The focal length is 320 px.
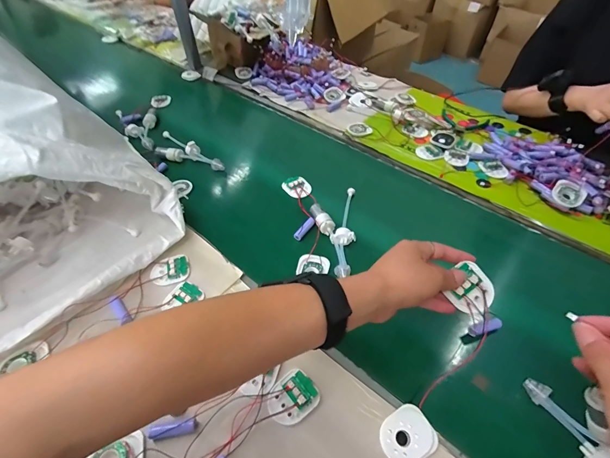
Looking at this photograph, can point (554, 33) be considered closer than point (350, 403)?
No

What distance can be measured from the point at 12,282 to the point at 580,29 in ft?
4.252

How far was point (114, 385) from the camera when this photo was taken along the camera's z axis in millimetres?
175

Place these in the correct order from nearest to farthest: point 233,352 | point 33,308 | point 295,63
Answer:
point 233,352, point 33,308, point 295,63

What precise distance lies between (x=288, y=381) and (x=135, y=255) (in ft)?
0.968

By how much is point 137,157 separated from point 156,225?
0.124 m

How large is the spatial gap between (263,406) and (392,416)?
146mm

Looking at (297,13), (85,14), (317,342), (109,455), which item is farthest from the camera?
(85,14)

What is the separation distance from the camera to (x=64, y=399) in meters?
0.164

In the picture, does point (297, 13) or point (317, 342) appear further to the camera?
point (317, 342)

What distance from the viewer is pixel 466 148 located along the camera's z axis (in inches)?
28.57

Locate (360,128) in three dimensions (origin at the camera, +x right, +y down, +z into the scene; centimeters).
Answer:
(13.4, -24.2, 77.2)

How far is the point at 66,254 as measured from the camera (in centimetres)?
54.1

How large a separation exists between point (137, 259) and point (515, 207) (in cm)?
66.0

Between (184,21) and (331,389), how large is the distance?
3.533 feet

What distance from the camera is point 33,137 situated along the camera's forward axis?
42.4 centimetres

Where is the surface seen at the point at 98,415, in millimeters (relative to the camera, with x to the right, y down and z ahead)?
(-111, 100, 173)

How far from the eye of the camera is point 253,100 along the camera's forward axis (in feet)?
3.022

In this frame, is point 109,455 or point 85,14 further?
point 85,14

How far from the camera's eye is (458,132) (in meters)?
0.772

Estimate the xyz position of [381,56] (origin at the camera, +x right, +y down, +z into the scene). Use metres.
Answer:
(0.518, -1.159, 2.169)

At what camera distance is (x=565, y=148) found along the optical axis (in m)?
0.662

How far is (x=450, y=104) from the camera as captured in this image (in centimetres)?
88.5
